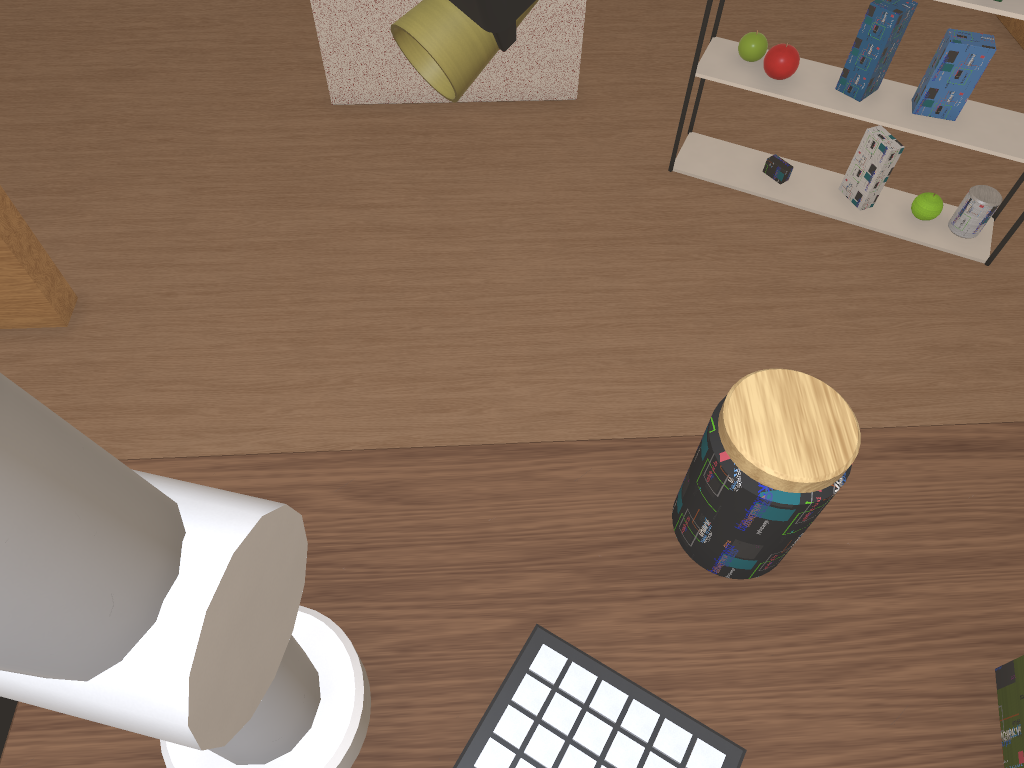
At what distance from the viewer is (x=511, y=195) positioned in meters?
1.893

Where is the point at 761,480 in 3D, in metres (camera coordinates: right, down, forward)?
(0.125, 0.048, 0.371)

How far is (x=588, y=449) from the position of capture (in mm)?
518

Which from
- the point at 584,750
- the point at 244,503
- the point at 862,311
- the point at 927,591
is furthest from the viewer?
the point at 862,311

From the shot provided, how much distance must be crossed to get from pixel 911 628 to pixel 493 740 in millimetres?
261

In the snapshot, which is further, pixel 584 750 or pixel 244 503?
pixel 584 750

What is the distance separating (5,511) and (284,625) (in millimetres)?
145

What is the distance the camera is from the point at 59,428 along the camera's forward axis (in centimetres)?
17.4

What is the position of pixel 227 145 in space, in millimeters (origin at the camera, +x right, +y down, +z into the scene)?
(-764, -640, 1991)

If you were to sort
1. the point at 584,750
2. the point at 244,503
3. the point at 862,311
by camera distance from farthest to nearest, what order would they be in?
the point at 862,311, the point at 584,750, the point at 244,503

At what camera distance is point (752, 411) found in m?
0.382

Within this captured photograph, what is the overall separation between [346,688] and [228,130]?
6.464 feet

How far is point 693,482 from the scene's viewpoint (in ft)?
1.408

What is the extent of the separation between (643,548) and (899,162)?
1926mm

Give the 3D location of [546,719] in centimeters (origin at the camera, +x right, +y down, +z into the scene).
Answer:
(1.9, 18.1, 40.0)

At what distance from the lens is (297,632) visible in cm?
40.8

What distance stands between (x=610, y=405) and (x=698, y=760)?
45.37 inches

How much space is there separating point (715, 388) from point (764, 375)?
1.196 metres

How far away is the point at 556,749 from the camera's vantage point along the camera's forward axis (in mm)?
391

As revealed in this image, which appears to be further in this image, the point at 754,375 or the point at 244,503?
the point at 754,375

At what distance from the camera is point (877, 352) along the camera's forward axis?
161.7 cm

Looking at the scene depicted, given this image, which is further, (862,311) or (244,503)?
(862,311)

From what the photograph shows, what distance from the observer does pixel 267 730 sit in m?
0.334
